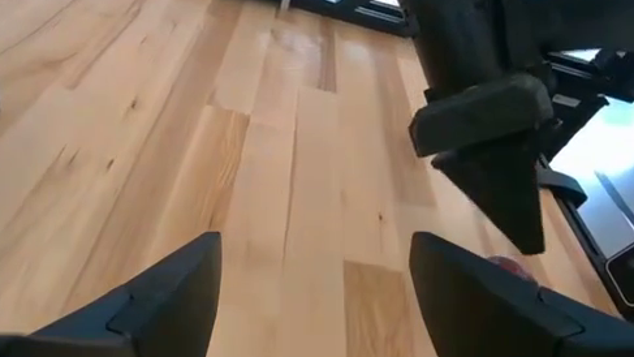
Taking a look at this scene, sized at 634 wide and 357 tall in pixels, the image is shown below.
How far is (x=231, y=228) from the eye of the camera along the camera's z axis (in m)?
0.303

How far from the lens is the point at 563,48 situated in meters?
0.230

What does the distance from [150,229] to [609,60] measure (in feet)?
2.601

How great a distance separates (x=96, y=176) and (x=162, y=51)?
0.659ft

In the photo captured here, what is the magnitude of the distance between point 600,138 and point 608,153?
178 millimetres

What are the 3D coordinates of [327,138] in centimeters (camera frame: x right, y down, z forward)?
(1.0, -3.9, 41.9)

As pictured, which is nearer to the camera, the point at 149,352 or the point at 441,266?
the point at 149,352

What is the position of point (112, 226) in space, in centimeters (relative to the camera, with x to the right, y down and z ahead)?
(-13.8, 3.2, 27.4)

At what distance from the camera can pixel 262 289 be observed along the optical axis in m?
0.276

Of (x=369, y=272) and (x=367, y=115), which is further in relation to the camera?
(x=367, y=115)

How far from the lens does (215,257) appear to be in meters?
0.092

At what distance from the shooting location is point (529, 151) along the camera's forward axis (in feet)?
0.690

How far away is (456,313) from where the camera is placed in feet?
0.283

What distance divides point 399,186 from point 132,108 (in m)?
0.253

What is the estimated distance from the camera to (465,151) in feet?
0.735

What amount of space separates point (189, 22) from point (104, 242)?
343mm

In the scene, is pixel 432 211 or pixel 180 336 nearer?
pixel 180 336

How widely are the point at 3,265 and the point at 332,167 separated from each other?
0.851 feet

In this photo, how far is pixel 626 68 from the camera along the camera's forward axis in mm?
728

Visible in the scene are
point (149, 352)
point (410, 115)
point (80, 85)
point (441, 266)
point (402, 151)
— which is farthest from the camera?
point (410, 115)

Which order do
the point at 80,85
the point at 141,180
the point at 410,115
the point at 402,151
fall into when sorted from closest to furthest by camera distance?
1. the point at 141,180
2. the point at 80,85
3. the point at 402,151
4. the point at 410,115

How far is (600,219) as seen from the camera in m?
2.256

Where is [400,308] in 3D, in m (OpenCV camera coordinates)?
(0.058, 0.090, 0.299)
